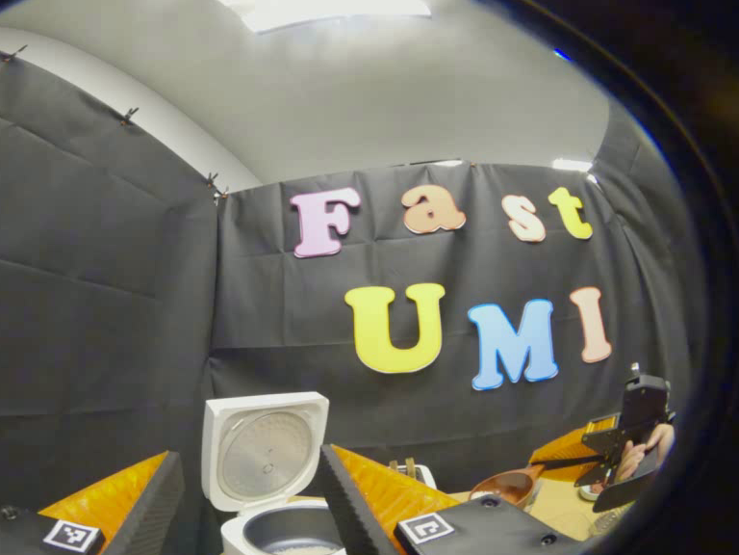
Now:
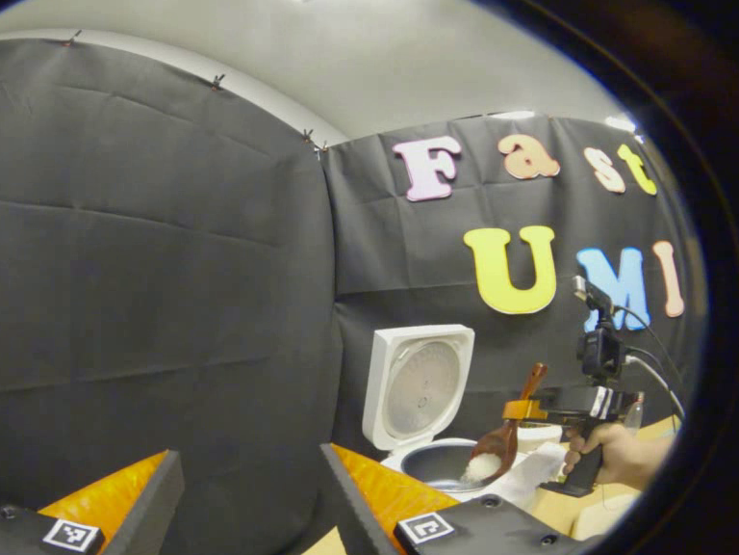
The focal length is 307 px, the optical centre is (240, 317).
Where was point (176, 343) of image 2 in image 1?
[32, 389]
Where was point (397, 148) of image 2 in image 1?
[295, 200]
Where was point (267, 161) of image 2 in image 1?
[158, 206]
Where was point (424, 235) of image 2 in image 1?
[305, 293]
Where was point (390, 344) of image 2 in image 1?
[219, 416]
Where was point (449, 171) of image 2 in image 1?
[343, 227]
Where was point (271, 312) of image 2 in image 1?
[135, 363]
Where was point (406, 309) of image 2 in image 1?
[283, 366]
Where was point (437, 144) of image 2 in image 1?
[337, 196]
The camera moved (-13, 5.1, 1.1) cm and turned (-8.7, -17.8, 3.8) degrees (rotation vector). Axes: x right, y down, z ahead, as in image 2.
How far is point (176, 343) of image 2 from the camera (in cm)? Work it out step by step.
Match in image 1: (32, 389)
Lens distortion: too large to triangulate
Estimated depth: about 78.8 cm
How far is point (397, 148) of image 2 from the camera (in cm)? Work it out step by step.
Match in image 1: (295, 200)
Lens distortion: too large to triangulate
Estimated depth: about 106.9 cm
